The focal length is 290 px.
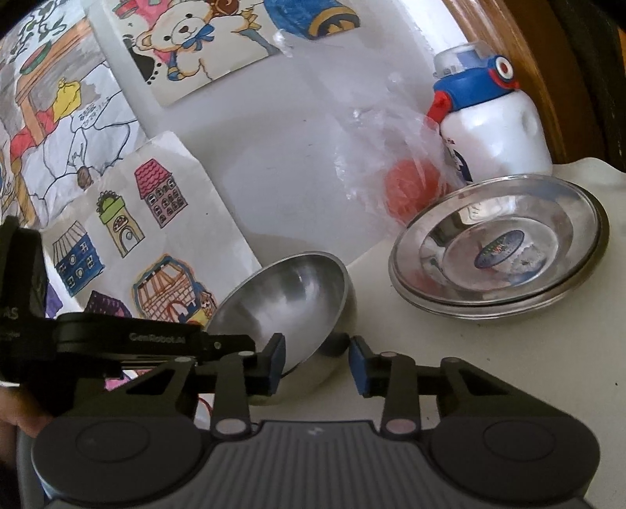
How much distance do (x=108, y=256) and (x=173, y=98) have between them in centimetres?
17.0

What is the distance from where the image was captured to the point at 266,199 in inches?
10.98

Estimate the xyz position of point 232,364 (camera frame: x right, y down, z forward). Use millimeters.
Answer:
(-27, 30, 88)

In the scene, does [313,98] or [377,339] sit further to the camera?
[313,98]

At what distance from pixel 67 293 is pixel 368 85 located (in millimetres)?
401

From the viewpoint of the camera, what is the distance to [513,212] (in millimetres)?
192

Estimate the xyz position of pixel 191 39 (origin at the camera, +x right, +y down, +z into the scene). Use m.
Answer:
(-0.128, -0.240, 0.207)

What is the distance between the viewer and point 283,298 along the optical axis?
0.713 feet

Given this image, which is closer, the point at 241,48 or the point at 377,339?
the point at 377,339

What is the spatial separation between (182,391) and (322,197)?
25.4 centimetres

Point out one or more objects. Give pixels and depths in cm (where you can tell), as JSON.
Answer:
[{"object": "white blue-capped bottle", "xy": [493, 129], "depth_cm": 19.9}, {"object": "steel bowl", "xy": [288, 290], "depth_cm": 21.7}, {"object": "white table", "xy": [488, 364]}, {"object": "stacked shallow steel plates", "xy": [504, 250], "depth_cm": 17.8}]

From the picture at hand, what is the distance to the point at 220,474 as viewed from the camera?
4.1 cm

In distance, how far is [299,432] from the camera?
0.055 m

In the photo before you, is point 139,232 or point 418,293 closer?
point 418,293

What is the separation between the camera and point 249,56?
232 millimetres

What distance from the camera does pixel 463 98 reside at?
8.02 inches

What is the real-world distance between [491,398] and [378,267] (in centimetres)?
22.0

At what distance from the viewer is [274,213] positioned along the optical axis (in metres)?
0.285
